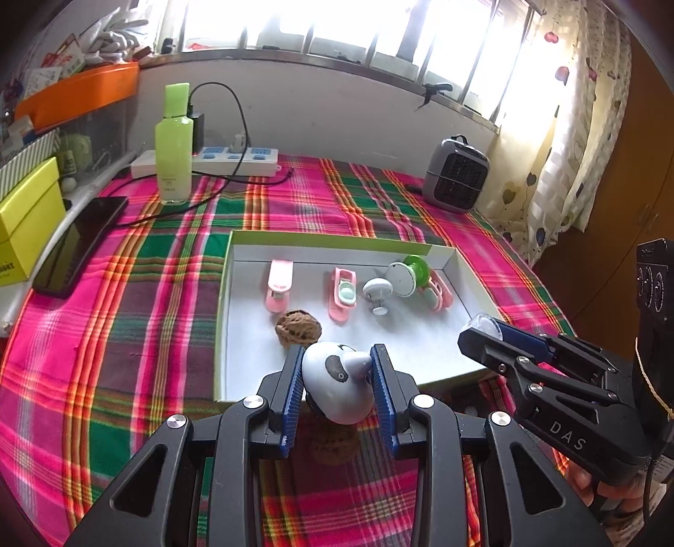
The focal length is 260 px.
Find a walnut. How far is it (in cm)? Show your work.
Position in the image: (298, 328)
Edges: (278, 337), (318, 321)
Apparent span = sqrt((318 - 278)**2 + (337 - 321)**2) = 43 px
Actual span ~ 2.9 cm
Depth = focal length * actual span / apparent span = 260 * 2.9 / 43 = 17.5 cm
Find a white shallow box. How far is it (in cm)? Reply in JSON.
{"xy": [459, 269], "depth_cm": 27.1}
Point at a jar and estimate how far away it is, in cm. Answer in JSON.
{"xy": [484, 326], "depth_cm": 15.5}
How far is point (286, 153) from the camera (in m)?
0.53
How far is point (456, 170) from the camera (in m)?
0.39
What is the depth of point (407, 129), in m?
0.54
